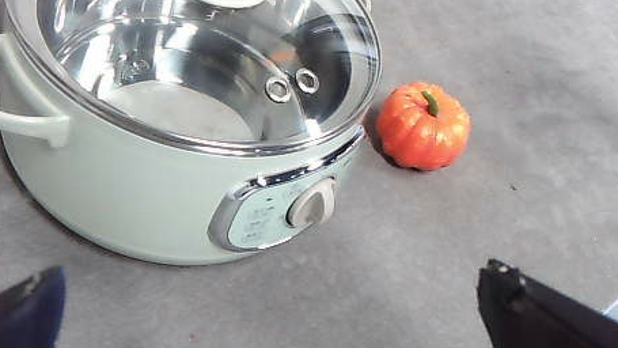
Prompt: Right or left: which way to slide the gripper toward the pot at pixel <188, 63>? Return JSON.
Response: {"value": "left"}

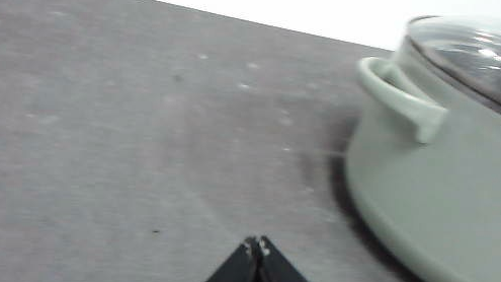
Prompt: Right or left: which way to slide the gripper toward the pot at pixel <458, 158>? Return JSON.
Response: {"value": "right"}

